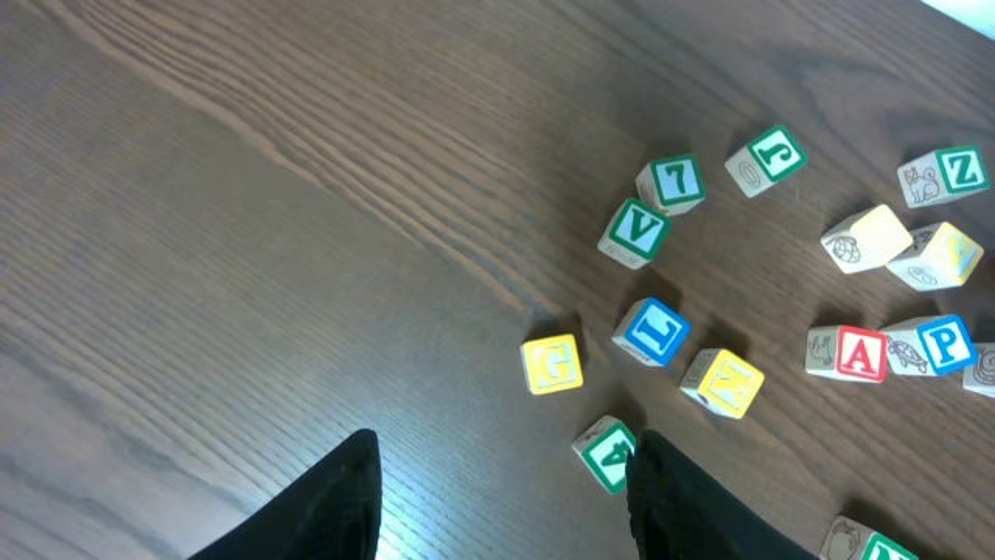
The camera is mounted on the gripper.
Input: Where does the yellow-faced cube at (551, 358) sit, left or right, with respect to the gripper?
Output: Right!
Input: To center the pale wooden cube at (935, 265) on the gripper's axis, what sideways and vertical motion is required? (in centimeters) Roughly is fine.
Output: To center the pale wooden cube at (935, 265) on the tool axis, the gripper moves 27 centimeters to the right and 5 centimeters down.
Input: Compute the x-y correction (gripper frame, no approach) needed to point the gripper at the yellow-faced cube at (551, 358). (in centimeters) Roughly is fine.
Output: Move the gripper 3 centimeters to the right and 10 centimeters down.
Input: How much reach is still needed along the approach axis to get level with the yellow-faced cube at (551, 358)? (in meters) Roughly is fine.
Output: It's 0.17 meters.
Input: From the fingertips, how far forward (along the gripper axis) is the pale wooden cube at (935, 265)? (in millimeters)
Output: Roughly 209 millimeters.
